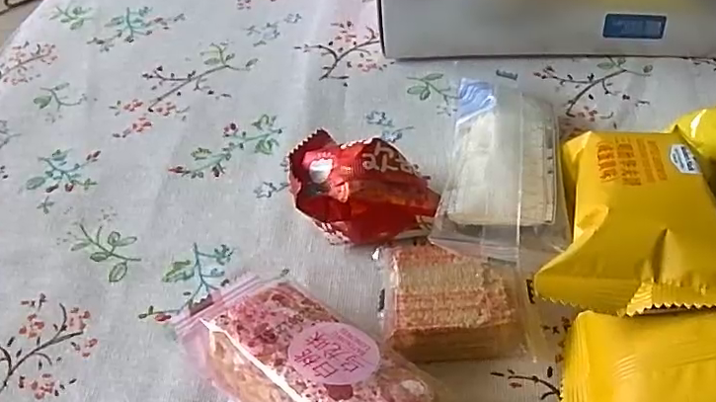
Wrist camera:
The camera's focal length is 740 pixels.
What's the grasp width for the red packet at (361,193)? 3.8 centimeters
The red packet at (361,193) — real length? 5.5 centimeters
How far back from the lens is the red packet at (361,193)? 25.5 centimeters
